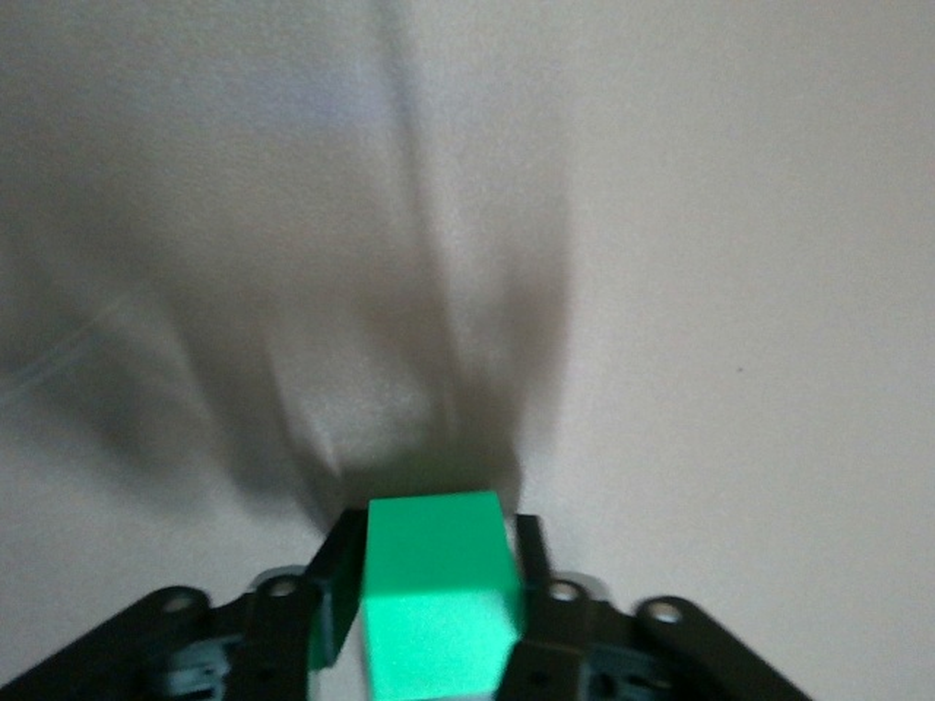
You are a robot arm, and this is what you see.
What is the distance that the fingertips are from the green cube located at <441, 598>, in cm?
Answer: Approx. 4.8 centimetres
